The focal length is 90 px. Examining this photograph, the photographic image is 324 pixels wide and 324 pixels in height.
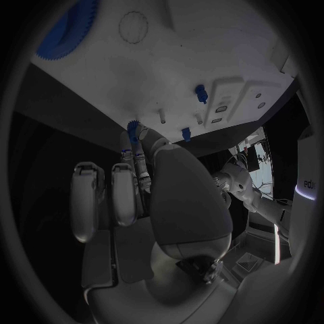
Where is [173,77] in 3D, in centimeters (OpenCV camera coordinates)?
(1.6, -7.9, 8.7)

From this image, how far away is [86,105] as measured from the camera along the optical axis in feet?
0.289

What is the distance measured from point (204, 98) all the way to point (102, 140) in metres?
0.206

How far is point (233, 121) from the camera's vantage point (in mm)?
182

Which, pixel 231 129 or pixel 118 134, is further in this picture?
pixel 231 129

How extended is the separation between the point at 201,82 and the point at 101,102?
0.133 metres

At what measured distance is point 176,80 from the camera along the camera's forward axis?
9.2 cm

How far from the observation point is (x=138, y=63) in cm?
6.7

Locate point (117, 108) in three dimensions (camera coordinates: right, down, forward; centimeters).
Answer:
(-5.9, -6.0, 11.2)

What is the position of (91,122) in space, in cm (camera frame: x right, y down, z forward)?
(-11.5, -5.3, 12.2)

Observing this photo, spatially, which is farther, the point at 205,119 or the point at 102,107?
the point at 205,119

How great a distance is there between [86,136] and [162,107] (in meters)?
0.157

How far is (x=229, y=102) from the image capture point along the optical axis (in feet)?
0.386

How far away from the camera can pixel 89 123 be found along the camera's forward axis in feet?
0.399

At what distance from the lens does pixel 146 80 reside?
85 mm

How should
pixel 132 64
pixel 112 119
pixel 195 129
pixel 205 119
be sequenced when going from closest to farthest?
1. pixel 132 64
2. pixel 112 119
3. pixel 205 119
4. pixel 195 129

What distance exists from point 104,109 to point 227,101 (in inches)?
7.67

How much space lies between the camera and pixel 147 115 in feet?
0.468

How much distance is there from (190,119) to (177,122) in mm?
26

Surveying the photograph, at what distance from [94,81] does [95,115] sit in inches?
2.13

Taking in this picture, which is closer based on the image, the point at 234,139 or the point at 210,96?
the point at 210,96

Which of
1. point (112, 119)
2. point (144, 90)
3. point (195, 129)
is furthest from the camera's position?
point (195, 129)

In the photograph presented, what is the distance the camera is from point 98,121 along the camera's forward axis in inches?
4.88
